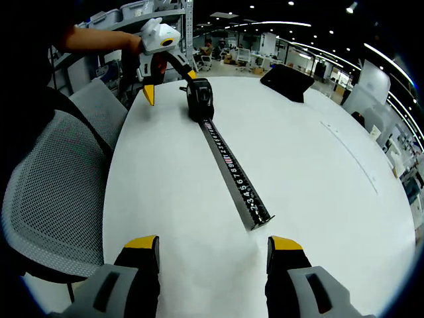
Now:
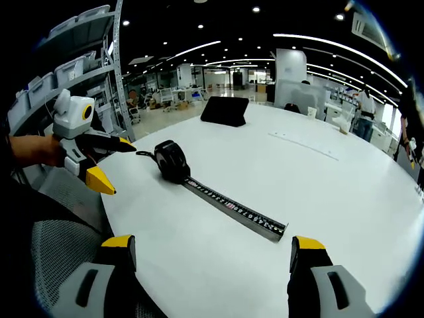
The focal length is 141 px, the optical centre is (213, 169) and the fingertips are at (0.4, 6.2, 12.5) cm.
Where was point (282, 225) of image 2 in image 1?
[267, 214]
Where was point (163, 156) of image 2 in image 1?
[190, 90]
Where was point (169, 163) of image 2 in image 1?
[193, 97]
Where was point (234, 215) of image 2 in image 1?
[224, 172]
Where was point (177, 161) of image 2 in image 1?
[201, 98]
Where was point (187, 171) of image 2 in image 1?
[210, 113]
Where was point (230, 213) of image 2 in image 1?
[222, 168]
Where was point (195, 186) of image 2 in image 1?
[209, 128]
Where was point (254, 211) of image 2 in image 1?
[248, 179]
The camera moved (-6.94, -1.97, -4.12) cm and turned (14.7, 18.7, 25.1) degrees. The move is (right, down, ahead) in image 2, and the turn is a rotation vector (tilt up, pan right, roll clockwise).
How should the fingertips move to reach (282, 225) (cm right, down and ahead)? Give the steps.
Match in image 1: (267, 214)
Lens distortion: too large to triangulate
Depth by eye ~ 19.0 cm
Right of the camera ~ 10.9 cm
Down from the camera ~ 9.0 cm
Offset = (right, down, depth) - fingertips = (10.9, 9.0, 19.0) - (0.4, 6.2, 12.5) = (10.5, 2.8, 6.5) cm
Would the fingertips close on that exact spot? no
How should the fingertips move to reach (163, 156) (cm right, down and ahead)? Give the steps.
Match in image 1: (190, 90)
Lens distortion: too large to triangulate
Depth by eye ~ 29.2 cm
Right of the camera ~ -11.0 cm
Down from the camera ~ -2.7 cm
Offset = (right, down, depth) - fingertips = (-11.0, -2.7, 29.2) - (0.4, 6.2, 12.5) = (-11.4, -8.9, 16.7) cm
Would the fingertips close on that exact spot? no
